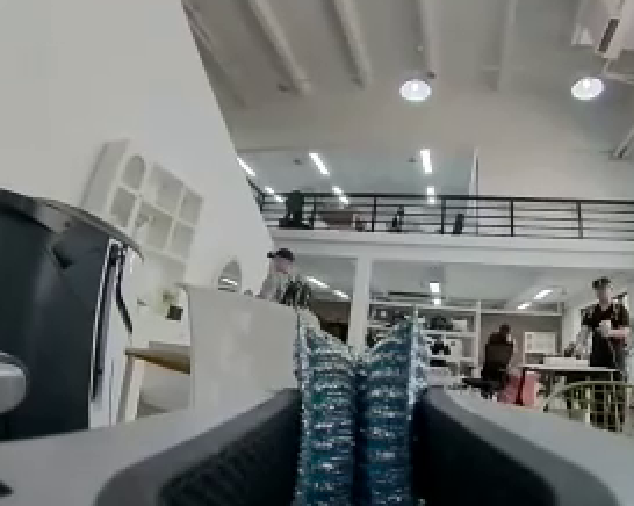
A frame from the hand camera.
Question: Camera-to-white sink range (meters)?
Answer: white sink not visible

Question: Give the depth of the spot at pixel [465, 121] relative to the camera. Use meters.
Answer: approx. 4.92 meters

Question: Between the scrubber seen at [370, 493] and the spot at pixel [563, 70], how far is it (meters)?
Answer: approx. 5.79 meters

